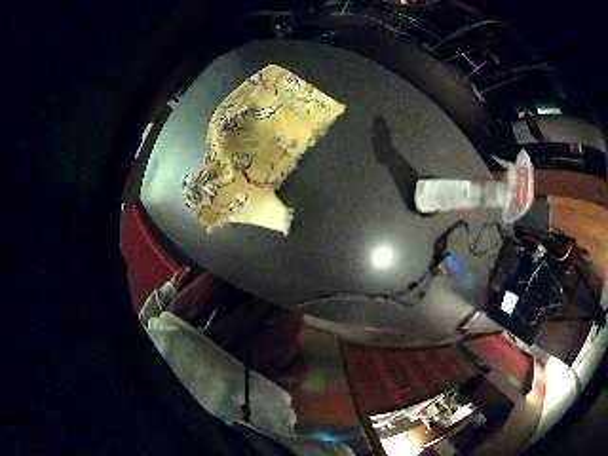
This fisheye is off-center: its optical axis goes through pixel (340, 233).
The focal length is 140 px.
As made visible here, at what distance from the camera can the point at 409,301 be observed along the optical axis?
1.180 ft

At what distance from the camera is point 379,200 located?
297 mm

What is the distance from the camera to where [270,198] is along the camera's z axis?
0.252 metres

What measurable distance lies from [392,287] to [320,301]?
0.182 m

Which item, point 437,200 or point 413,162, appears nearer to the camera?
point 437,200

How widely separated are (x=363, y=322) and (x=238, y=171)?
43.6 centimetres

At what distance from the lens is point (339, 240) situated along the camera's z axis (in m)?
0.300

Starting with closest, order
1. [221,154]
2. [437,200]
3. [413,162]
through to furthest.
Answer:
1. [221,154]
2. [437,200]
3. [413,162]

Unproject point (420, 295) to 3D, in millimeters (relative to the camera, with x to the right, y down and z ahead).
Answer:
(231, 179, 357)

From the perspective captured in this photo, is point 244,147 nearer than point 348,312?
Yes

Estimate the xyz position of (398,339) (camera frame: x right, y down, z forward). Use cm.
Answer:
(70.7, 129.9, 141.5)

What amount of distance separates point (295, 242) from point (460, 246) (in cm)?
46.8

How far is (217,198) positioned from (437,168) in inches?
18.85

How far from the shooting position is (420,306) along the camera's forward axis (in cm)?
37.2

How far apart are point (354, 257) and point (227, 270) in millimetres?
304

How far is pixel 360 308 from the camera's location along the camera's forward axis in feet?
1.113

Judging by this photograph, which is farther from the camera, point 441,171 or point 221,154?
point 441,171

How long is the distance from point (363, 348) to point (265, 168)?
1.805 metres

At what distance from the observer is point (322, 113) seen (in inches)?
9.25

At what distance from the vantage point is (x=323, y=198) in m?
0.281

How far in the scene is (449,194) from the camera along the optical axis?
0.628 feet

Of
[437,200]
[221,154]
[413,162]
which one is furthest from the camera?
[413,162]

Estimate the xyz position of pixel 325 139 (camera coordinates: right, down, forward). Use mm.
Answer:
(-29, -191, 261)
